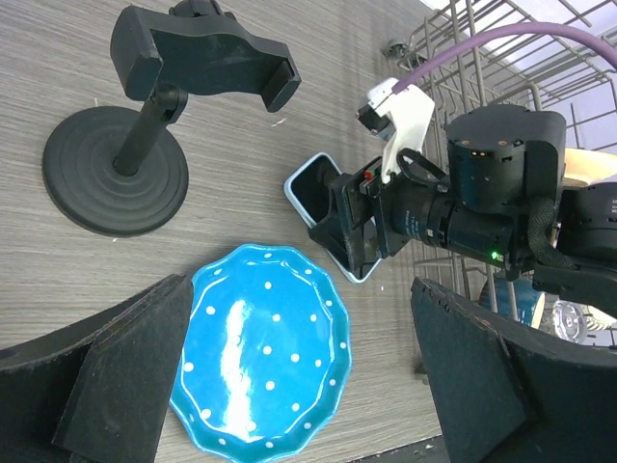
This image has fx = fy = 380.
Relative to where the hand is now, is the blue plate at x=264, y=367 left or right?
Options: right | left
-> left
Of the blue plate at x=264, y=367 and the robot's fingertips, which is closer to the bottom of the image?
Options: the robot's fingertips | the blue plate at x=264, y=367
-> the blue plate at x=264, y=367
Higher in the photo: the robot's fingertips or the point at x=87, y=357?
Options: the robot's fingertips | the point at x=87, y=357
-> the robot's fingertips
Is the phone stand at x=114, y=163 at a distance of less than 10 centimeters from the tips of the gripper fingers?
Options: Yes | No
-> No
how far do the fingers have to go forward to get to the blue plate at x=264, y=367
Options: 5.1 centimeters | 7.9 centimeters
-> 5.1 centimeters
